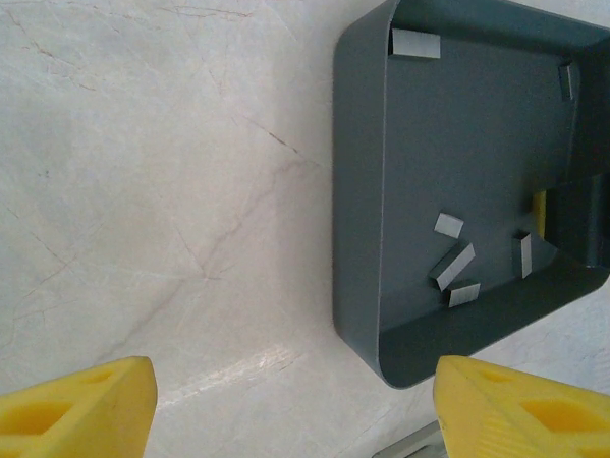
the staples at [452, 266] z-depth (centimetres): 25.7
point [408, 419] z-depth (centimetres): 28.1
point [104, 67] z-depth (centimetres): 13.5
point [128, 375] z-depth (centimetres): 7.9
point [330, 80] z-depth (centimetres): 19.0
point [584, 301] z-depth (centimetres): 42.1
